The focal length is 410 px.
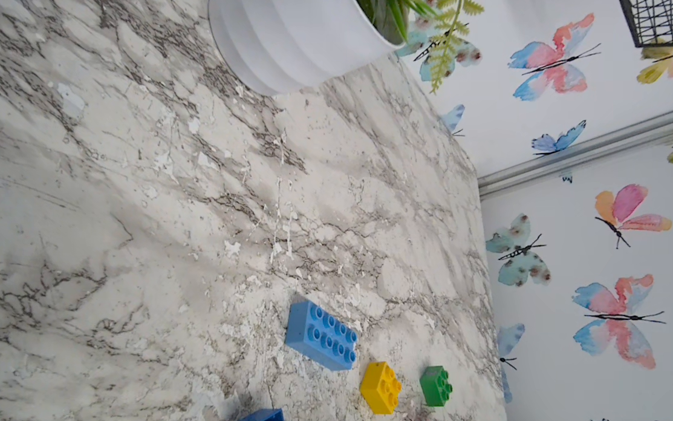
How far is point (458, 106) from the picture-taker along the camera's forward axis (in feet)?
2.647

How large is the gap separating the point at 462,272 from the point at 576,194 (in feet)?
1.122

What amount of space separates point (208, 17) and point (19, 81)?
0.168 metres

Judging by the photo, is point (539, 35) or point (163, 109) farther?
point (539, 35)

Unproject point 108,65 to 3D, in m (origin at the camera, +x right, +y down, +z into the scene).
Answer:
(-0.138, -0.081, 0.240)

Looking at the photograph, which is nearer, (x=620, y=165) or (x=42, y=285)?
(x=42, y=285)

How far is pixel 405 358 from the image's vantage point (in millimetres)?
459

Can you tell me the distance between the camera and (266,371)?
10.94 inches

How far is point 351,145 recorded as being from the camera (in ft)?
1.579

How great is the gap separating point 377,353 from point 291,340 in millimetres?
140

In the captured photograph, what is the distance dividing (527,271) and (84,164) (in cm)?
84.3

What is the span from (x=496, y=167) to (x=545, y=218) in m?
0.141

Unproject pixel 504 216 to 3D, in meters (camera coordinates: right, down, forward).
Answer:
(0.360, 0.019, 0.942)

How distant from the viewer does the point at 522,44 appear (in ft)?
2.312

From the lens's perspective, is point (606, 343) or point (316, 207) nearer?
point (316, 207)

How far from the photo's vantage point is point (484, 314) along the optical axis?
749 millimetres

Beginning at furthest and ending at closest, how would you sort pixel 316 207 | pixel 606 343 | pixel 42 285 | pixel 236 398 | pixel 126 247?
pixel 606 343 → pixel 316 207 → pixel 236 398 → pixel 126 247 → pixel 42 285

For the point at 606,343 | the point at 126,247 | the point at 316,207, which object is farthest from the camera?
the point at 606,343

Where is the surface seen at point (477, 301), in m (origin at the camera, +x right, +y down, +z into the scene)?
(0.243, 0.154, 0.734)

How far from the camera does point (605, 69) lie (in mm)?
747

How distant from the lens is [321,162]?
16.50 inches

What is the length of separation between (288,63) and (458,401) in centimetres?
46.4

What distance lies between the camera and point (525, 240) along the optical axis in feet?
2.931
